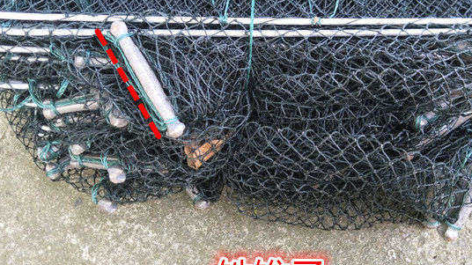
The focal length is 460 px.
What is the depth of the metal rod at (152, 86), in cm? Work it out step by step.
Edges: (113, 22), (179, 137)
Physical size ≈ 8.9 cm
Size in pixels = √((179 − 113)² + (137 − 22)²) = 133 px
Distance from the camera = focal length × physical size / size in pixels = 460 × 8.9 / 133 = 30.8 cm
